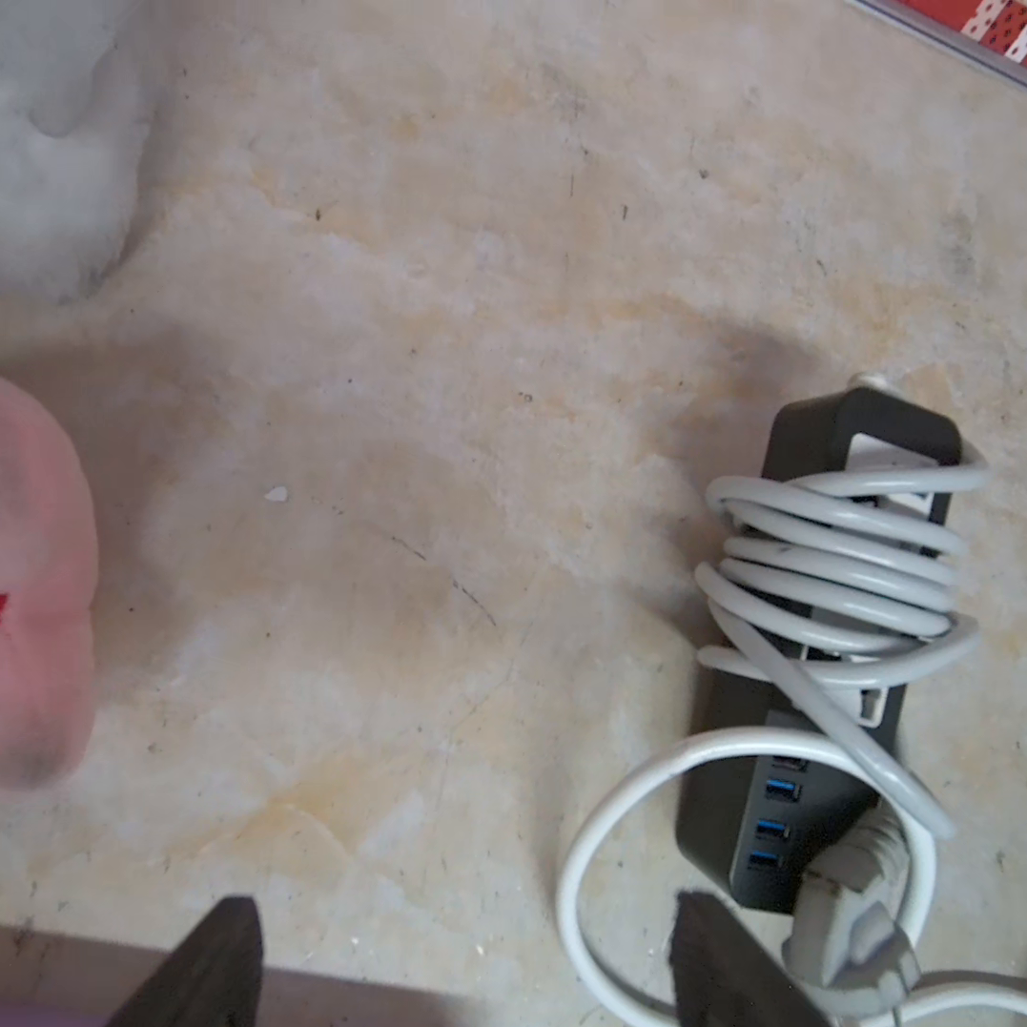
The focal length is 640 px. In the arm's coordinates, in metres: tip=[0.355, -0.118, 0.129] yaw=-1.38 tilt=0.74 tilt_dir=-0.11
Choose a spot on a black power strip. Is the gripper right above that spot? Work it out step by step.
Black power strip: at (722, 823)
Going straight down, the gripper lands at: (368, 818)
Error right in the image ≈ 0.112 m
Error up in the image ≈ -0.002 m
Image right, in the arm's axes = (cos(yaw), sin(yaw)) = (cos(-1.38), sin(-1.38)) = (0.190, -0.982)
Image up, in the arm's axes = (-sin(yaw), cos(yaw)) = (0.982, 0.190)
Move = error right × image right + error up × image up = 0.112 × (0.190, -0.982) + (-0.002) × (0.982, 0.190) = (0.019, -0.110) m
Goal = tip + move = (0.355, -0.118) + (0.019, -0.110) = (0.374, -0.228) m
Distance to move = √(0.019² + (-0.110)²) = 0.112 m
Lined up (within 0.02 m)? 0.112 ≥ 0.02, so no
